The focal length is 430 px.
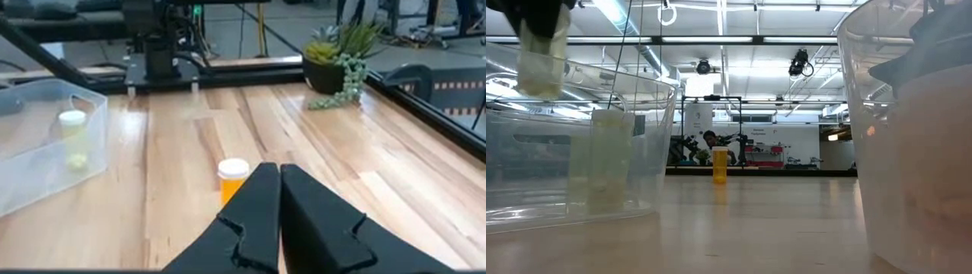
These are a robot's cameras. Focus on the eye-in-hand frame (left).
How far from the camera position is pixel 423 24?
508.9 centimetres

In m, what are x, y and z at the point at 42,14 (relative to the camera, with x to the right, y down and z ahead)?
(-0.505, -0.310, 1.044)

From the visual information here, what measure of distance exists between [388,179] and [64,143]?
345 mm

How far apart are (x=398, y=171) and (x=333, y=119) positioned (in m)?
0.162

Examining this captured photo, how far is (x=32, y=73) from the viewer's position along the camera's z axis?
785mm

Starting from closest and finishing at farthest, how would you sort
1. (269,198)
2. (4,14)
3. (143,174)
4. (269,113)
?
(269,198), (4,14), (143,174), (269,113)

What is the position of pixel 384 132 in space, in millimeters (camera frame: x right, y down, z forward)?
(192, -7, 580)

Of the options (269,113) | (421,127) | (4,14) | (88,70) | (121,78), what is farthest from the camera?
(88,70)

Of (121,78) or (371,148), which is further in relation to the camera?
(121,78)

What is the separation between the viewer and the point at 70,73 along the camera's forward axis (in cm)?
69.6

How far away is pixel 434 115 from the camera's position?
23.28 inches

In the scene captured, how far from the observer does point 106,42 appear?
1.111 meters

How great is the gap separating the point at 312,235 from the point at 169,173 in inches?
16.62

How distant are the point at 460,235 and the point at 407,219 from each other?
4.5cm

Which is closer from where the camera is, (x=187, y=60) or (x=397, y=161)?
(x=397, y=161)

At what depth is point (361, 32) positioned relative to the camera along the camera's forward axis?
683 millimetres

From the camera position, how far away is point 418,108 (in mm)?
627

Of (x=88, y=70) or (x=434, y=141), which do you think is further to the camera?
(x=88, y=70)

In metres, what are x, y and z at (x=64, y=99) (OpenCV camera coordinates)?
(-0.235, -0.050, 0.557)

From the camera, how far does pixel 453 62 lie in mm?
3958

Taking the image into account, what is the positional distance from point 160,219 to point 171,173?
0.284 ft

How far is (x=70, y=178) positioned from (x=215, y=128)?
21.1 cm

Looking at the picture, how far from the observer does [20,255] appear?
0.362m
